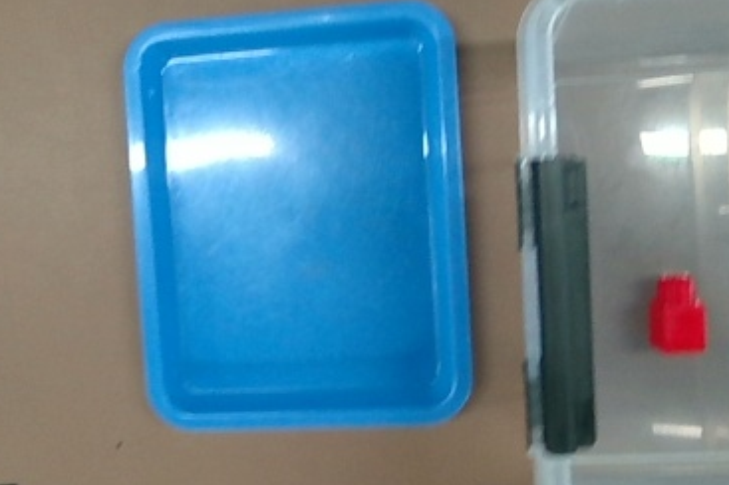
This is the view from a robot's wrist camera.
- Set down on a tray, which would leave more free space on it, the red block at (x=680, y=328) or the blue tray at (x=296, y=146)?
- the red block
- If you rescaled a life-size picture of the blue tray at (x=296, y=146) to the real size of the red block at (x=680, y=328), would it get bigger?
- no
